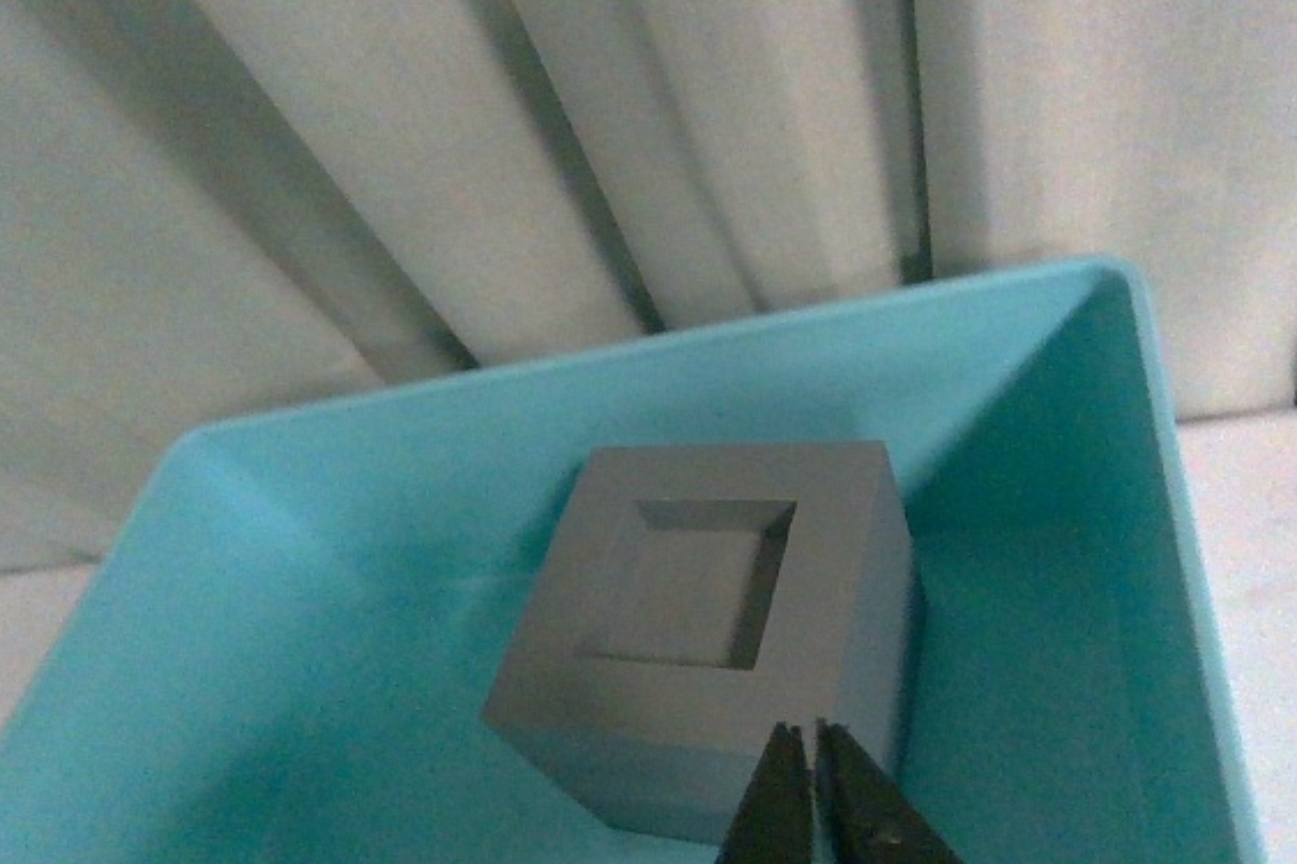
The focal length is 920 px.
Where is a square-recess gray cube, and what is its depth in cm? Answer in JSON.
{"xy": [729, 590], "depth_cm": 23.7}
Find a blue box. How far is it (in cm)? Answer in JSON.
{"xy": [259, 851], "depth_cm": 34.2}
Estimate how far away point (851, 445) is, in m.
0.245
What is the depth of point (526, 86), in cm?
23.3
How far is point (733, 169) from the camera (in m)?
0.231
